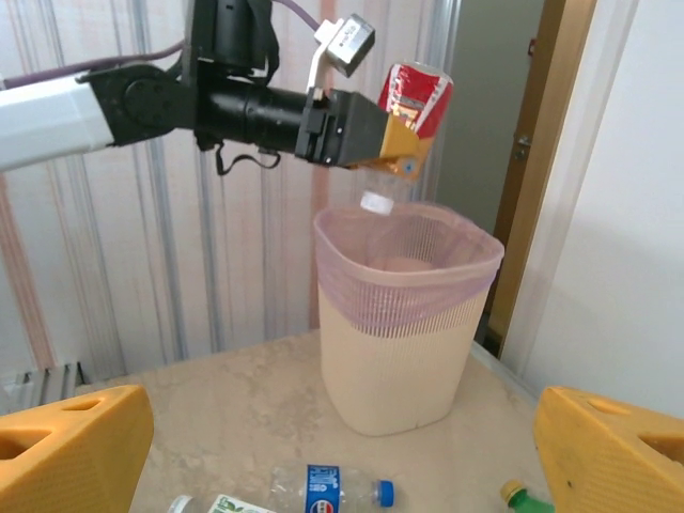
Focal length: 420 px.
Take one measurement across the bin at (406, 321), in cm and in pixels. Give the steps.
Real span ≈ 37.4 cm
Opposite edges: (406, 203), (418, 427)
Apparent span = √((418 - 406)² + (427 - 203)²) = 224 px
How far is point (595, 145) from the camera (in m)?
0.672
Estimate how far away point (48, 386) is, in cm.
71.3
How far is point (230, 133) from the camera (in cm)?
38.2
